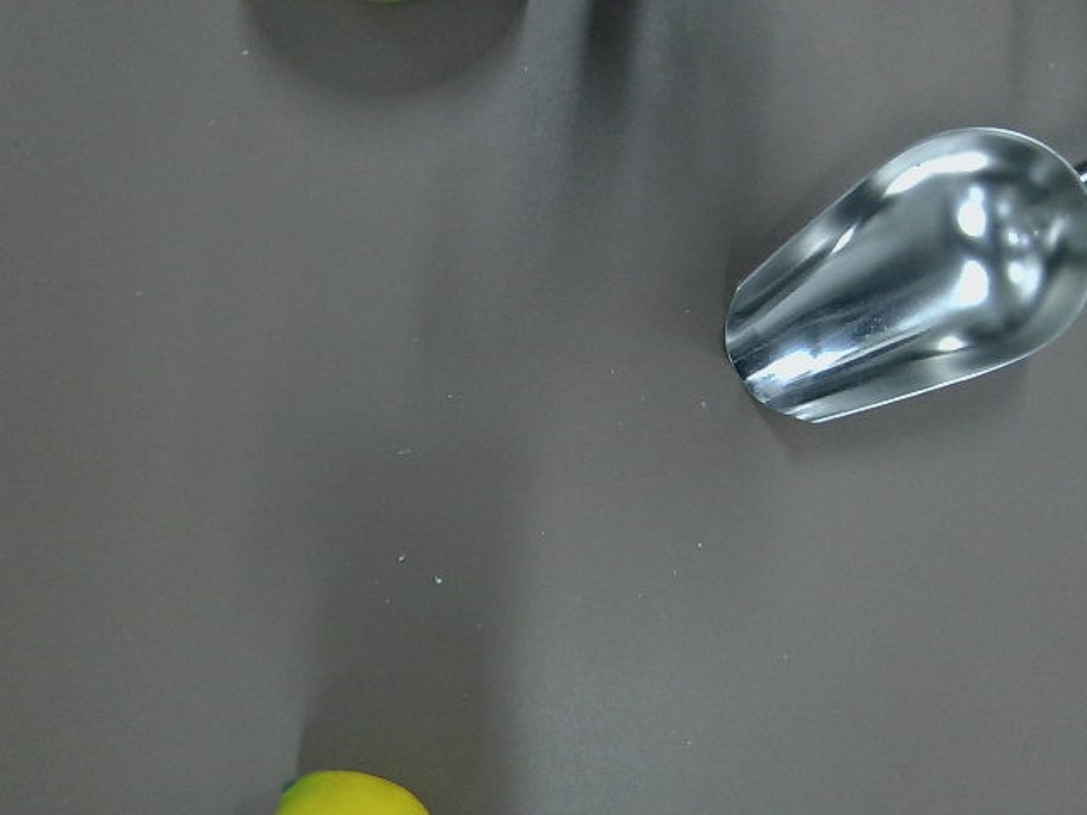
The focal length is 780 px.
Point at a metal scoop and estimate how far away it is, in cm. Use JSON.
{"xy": [941, 272], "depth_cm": 33.1}
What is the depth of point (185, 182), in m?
0.367
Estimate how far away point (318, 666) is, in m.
0.354
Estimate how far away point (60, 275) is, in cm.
36.6
